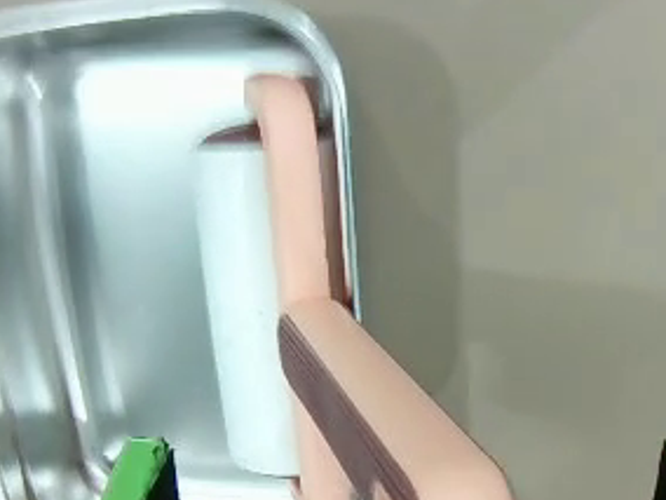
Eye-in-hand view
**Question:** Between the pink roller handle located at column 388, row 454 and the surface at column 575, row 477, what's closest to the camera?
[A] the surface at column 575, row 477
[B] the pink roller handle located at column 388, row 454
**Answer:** B

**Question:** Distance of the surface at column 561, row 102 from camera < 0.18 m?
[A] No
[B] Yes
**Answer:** A

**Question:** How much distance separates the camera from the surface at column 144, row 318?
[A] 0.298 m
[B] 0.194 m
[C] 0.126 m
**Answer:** A

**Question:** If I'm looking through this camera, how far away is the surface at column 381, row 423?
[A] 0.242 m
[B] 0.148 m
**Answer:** B

